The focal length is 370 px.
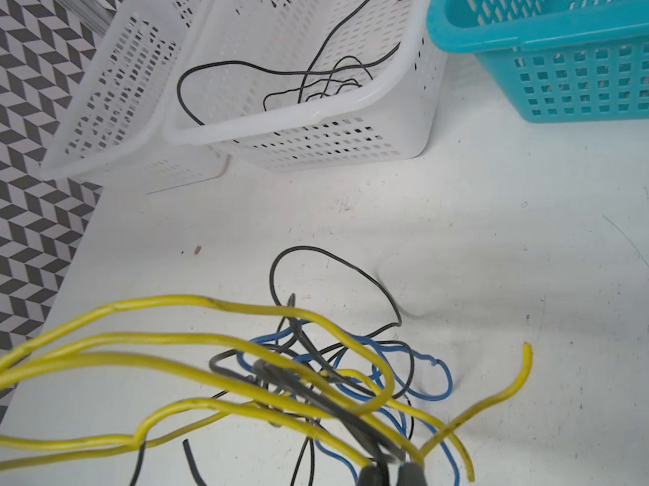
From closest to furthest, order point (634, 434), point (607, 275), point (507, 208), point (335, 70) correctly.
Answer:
point (634, 434), point (607, 275), point (507, 208), point (335, 70)

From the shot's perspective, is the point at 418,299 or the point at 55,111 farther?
the point at 55,111

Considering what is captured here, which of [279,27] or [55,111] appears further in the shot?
[55,111]

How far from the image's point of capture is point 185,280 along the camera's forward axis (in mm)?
493

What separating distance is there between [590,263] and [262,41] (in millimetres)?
416

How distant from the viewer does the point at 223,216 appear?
19.54 inches

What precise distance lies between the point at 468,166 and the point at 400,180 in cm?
6.2

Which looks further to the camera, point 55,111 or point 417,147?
point 55,111

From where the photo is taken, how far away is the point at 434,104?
327mm

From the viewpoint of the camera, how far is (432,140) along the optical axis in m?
0.335

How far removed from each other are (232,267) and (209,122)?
14.9cm

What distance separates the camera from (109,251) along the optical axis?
0.655 meters

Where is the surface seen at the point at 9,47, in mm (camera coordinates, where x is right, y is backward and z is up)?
(-491, -687, 286)

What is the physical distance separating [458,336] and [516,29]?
0.176 meters

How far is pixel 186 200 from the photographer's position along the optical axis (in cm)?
58.0

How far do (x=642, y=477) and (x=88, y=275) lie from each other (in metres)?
0.738

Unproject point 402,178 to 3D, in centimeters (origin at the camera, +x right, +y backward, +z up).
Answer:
(7.4, -33.6, 5.4)

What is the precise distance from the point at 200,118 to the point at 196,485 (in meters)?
0.336

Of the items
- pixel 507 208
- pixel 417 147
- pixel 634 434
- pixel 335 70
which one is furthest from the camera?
pixel 335 70

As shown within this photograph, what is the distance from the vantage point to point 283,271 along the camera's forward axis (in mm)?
389

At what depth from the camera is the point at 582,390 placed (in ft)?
0.606

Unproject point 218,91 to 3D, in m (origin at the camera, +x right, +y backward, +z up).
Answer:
(-0.108, -0.427, 0.150)

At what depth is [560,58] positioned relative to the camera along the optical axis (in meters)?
0.202
